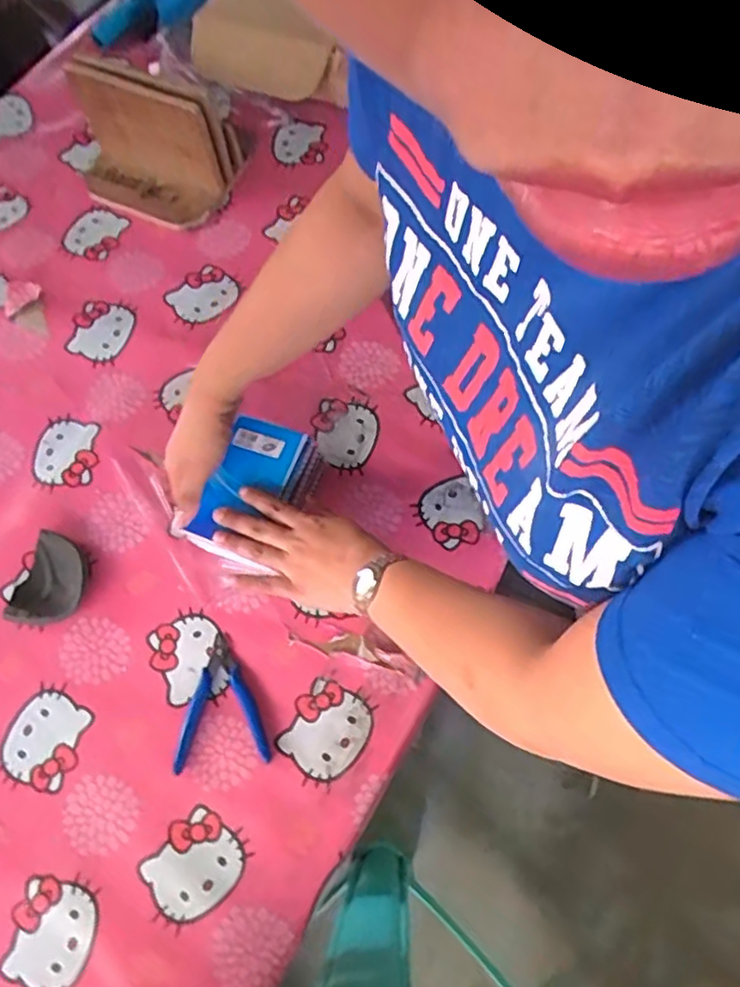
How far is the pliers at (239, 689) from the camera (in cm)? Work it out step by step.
Edges: (220, 633), (175, 774)
True size across the view ≈ 13.5 cm
Size in pixels = √((220 - 175)² + (774 - 633)²) = 148 px
Focal length ≈ 650 px
Distance from the camera = focal length · true size / size in pixels = 650 · 13.5 / 148 = 59.3 cm
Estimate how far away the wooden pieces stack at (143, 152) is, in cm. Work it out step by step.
Edges: (86, 172), (240, 172)
True size across the view ≈ 19.2 cm
Size in pixels = 240 - 86 = 154 px
Distance from the camera = focal length · true size / size in pixels = 650 · 19.2 / 154 = 81.0 cm
